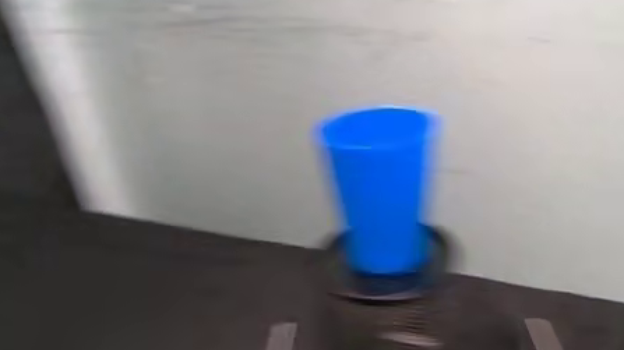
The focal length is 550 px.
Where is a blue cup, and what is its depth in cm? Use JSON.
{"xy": [379, 148], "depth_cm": 26.8}
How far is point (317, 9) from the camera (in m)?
0.727
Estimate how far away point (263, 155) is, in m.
0.864
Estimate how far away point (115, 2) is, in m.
0.851
